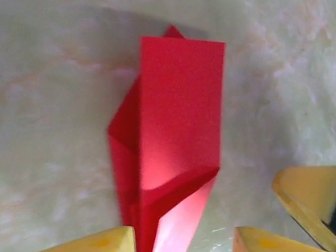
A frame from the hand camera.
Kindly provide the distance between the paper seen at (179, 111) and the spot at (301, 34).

About 22.5 cm, straight-line.

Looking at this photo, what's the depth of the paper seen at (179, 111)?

Roughly 20.5 cm.

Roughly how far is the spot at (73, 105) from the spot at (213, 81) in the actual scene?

About 9.9 cm, straight-line.

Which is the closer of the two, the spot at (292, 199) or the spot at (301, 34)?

the spot at (292, 199)

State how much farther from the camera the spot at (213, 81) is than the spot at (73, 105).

About 3.8 cm further away.

